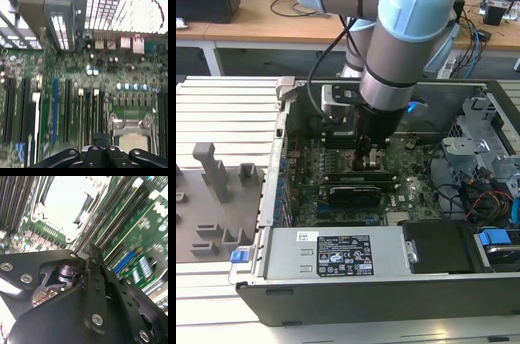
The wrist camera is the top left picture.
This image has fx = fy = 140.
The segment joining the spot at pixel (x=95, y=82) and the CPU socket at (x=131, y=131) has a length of 9.0 centimetres.
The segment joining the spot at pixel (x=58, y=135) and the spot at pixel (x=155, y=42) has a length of 20.0 centimetres.
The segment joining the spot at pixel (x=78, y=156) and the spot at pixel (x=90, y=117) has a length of 9.6 centimetres.
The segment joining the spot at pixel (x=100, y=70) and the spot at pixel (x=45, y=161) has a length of 14.9 centimetres.
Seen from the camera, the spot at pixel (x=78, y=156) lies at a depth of 10.7 centimetres.
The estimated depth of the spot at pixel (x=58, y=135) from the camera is 19.9 centimetres.
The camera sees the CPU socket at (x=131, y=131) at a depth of 19.8 centimetres.
